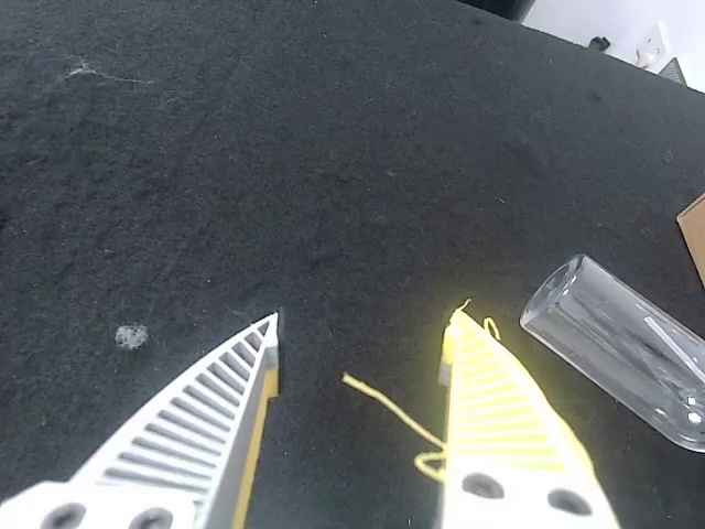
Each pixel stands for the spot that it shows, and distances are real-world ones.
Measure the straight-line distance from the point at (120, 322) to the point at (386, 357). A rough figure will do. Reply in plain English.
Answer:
About 108 millimetres, straight-line.
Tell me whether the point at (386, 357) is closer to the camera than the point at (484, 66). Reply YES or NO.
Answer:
YES.
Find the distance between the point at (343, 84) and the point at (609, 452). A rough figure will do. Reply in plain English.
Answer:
roughly 234 millimetres
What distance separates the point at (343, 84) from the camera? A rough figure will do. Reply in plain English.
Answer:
300 millimetres, roughly.
